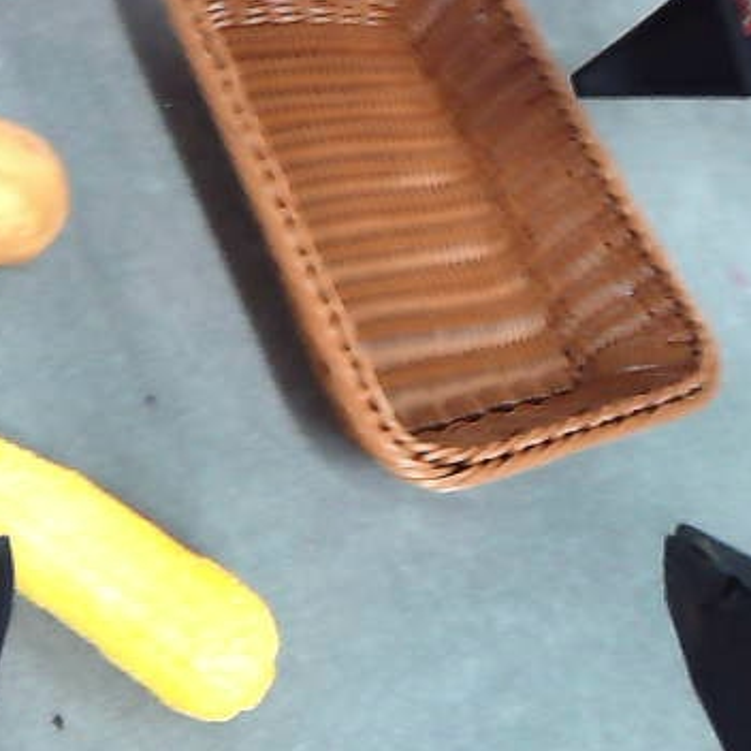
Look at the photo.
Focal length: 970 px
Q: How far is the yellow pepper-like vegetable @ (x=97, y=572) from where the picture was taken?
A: 30.2 centimeters
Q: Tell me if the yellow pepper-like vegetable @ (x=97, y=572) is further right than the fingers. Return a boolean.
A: false
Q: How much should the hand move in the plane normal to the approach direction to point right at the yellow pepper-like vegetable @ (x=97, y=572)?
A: 7.6 centimeters to the left; 9.4 centimeters down
